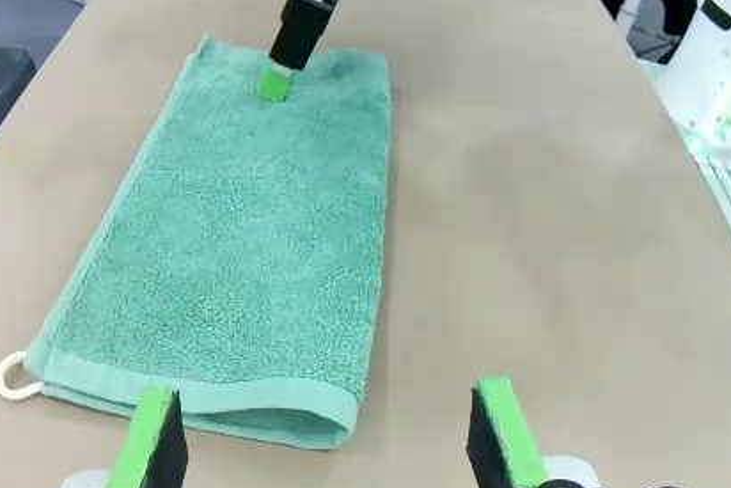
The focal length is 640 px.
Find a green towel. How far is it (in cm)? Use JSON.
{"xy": [224, 284], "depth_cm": 37.2}
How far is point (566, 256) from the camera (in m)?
0.426
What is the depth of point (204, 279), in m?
0.373
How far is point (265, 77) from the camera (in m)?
0.491
